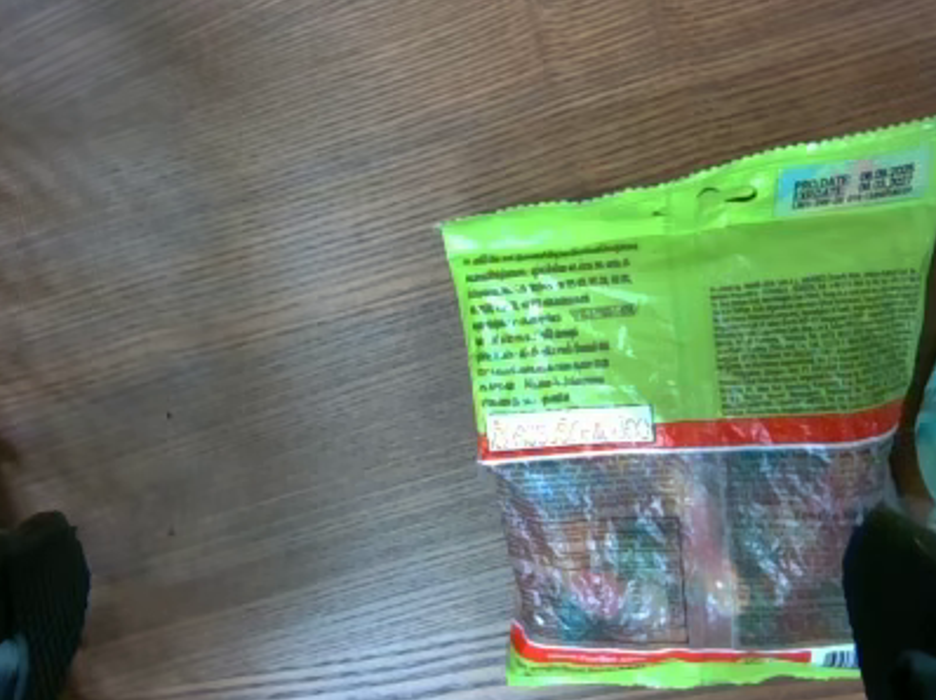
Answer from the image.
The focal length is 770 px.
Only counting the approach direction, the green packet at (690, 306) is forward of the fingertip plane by 4.8 inches.
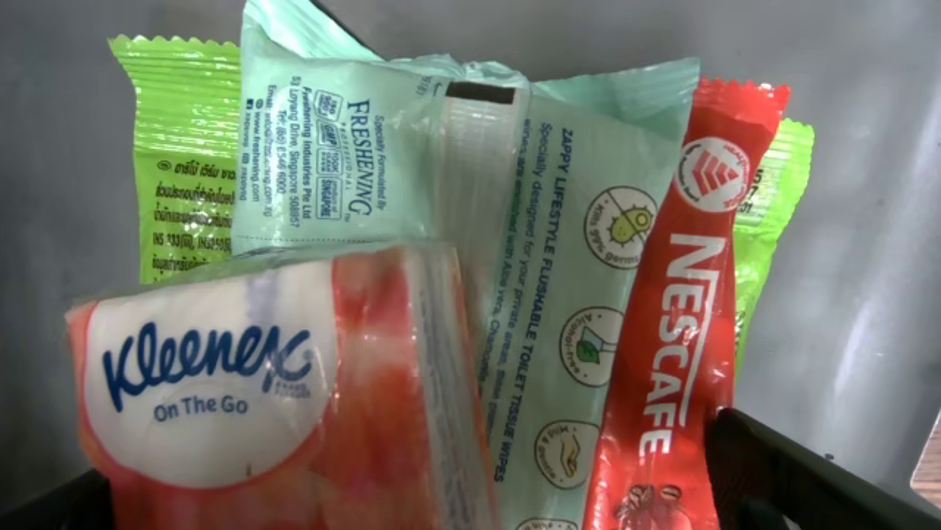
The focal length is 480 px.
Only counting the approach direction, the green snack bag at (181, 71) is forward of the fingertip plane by 1.3 inches.
